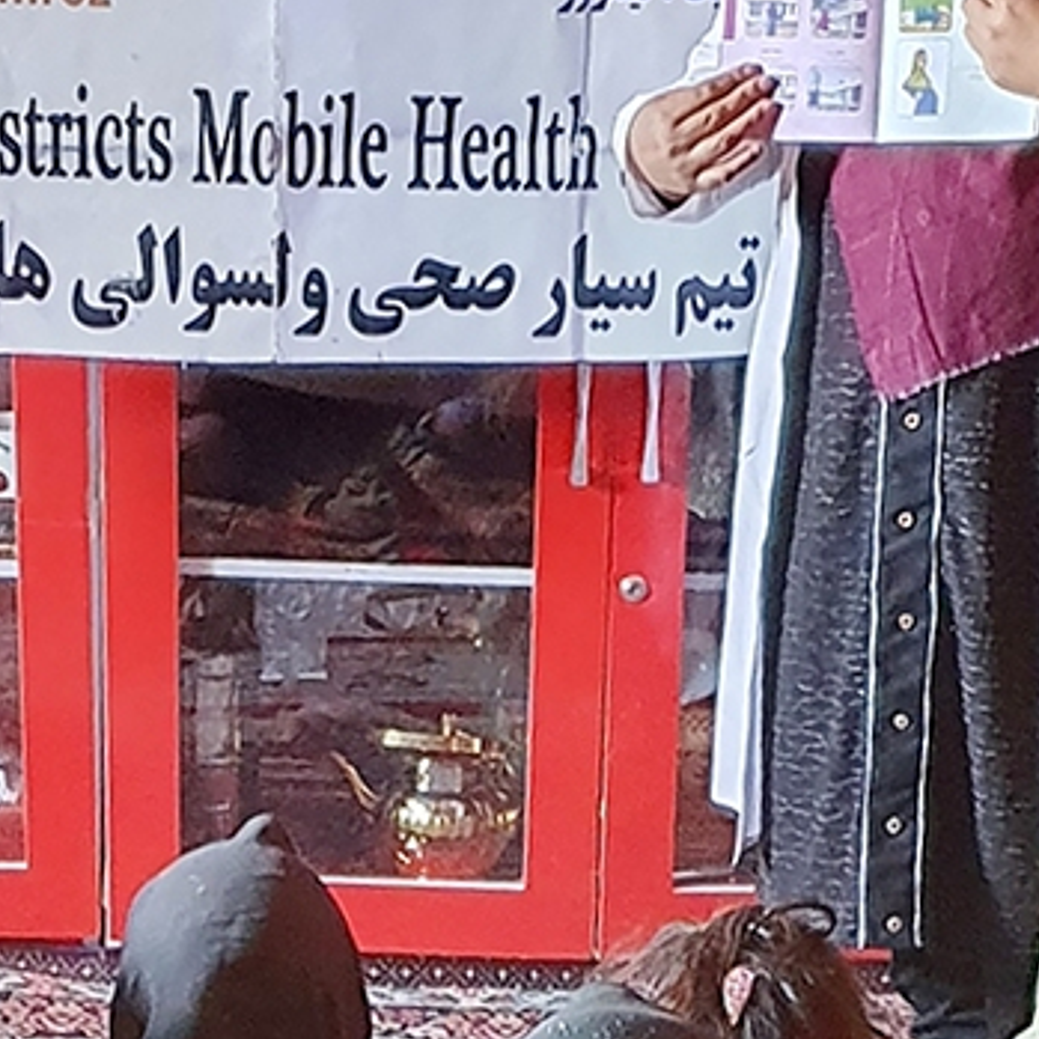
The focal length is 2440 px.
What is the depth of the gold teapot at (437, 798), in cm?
234.6
